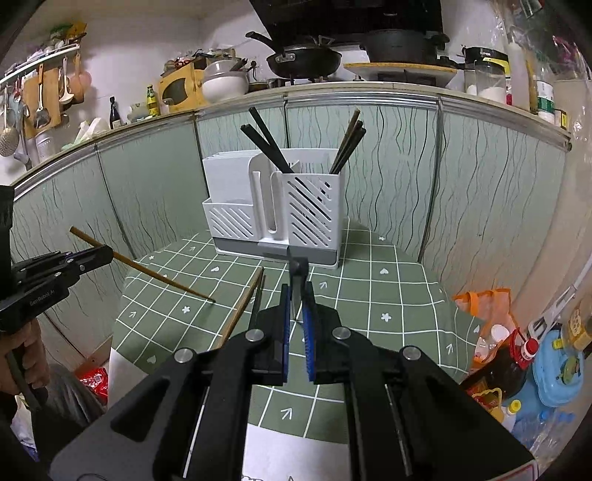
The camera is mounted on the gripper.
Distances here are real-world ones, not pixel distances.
Prompt: Between the spot at (404, 151) and the spot at (157, 154), how far is it?
Response: 84.2 centimeters.

Prompt: Please compare the spot at (404, 151) and the spot at (203, 187) and say which is nearer to the camera.
Response: The spot at (404, 151).

Prompt: From this vantage point, how far off is the spot at (195, 238)?
Response: 49.7 centimeters.

Prompt: How far back from the lens is the spot at (393, 70)?
Response: 57.2 centimeters.

Prompt: Need depth of the spot at (157, 154) from the camera.
Response: 71.9 centimeters.

Prompt: Report the point-to-point distance between the spot at (393, 70) and the spot at (182, 190).
Response: 94.6 centimeters.

Prompt: If I'm looking through this camera, how far away is the spot at (182, 190)?
Response: 87.2 centimeters.

